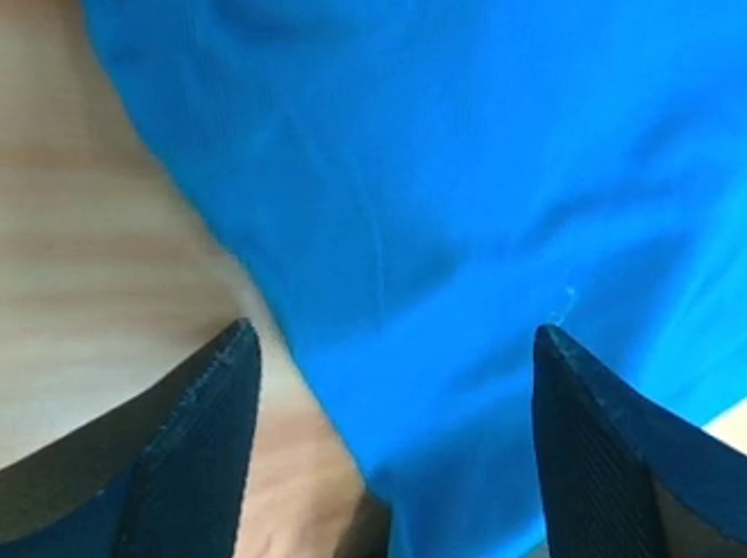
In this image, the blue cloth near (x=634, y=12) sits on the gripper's right.
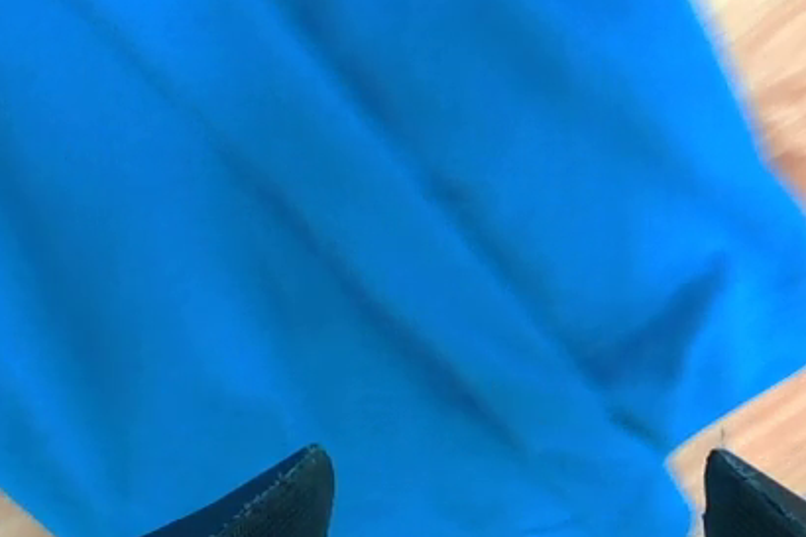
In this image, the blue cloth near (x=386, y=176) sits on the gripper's left.
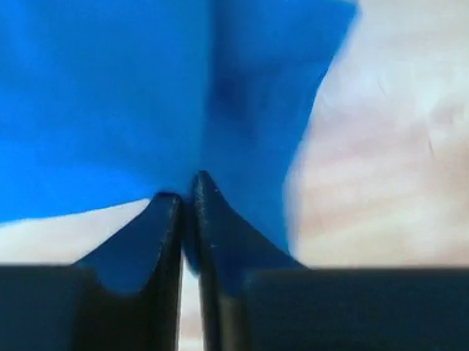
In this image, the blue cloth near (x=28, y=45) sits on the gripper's left.
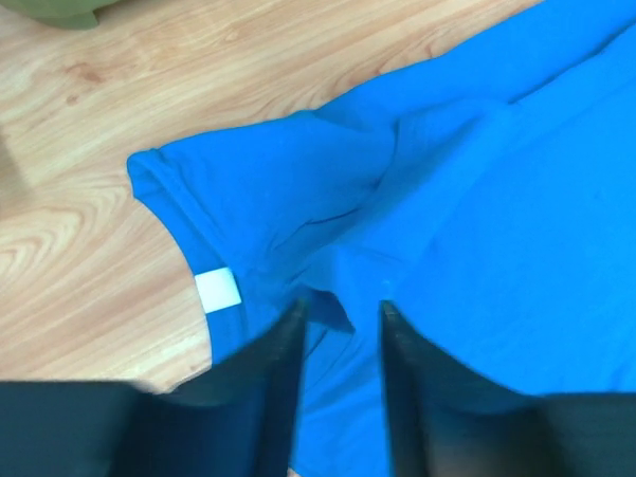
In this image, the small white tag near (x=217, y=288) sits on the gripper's left.
